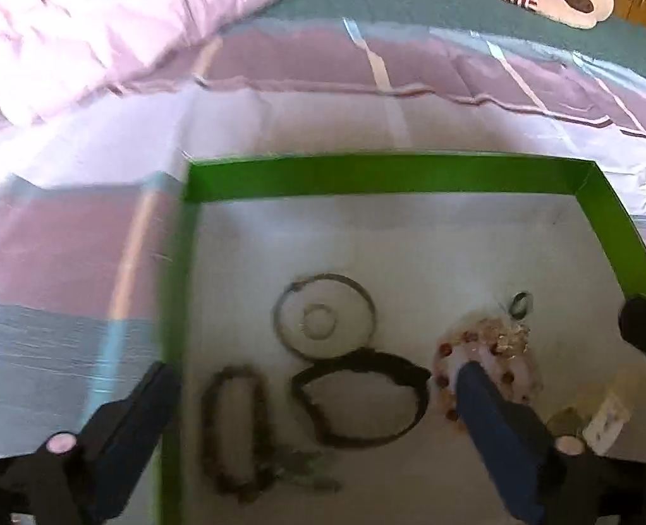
Pixel (162, 471) is at a depth of 12 centimetres.
The range from the camera to pixel (516, 79) is 41 centimetres.
The estimated depth of pixel (281, 331) from the camera is 22 centimetres.
Between pixel (145, 176) and pixel (409, 354), the nearer to the camera turns out to be pixel (409, 354).
Pixel (19, 265) is at a depth of 24 centimetres.
The photo places pixel (638, 318) at a depth of 10 centimetres.
